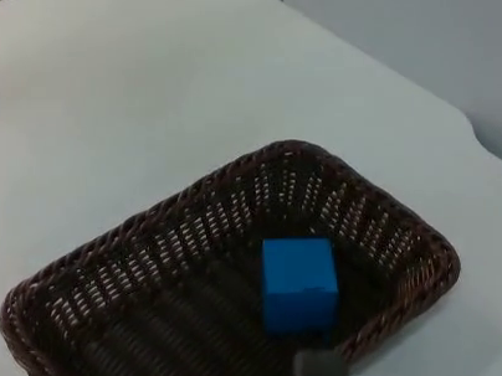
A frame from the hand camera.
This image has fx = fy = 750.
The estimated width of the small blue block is 5.2 cm.
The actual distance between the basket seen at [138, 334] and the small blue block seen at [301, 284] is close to 13.2 cm.
